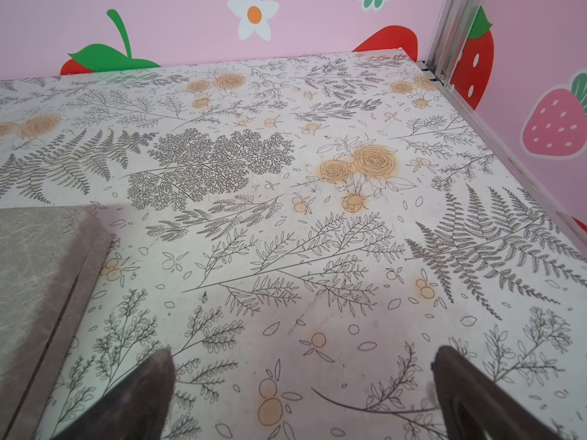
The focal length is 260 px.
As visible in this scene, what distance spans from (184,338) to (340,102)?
0.314 m

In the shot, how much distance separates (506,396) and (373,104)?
342 millimetres

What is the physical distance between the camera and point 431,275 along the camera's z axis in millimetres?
199

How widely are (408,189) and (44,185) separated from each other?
362mm

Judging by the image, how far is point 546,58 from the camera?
0.983ft

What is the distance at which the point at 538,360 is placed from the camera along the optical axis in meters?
0.160

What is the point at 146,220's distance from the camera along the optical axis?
24.2cm

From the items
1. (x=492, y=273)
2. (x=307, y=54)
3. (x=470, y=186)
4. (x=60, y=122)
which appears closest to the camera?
(x=492, y=273)

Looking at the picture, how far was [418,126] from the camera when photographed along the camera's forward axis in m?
0.318

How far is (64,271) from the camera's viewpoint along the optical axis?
0.590 ft

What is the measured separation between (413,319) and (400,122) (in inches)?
9.16

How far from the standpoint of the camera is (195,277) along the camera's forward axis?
206 millimetres

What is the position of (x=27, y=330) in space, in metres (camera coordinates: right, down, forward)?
(-0.151, 0.059, 0.156)

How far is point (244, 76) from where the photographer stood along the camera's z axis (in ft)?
1.351

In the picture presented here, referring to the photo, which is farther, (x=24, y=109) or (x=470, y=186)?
(x=24, y=109)

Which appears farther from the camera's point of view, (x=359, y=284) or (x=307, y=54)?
(x=307, y=54)

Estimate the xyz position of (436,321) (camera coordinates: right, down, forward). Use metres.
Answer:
(0.098, 0.065, 0.178)
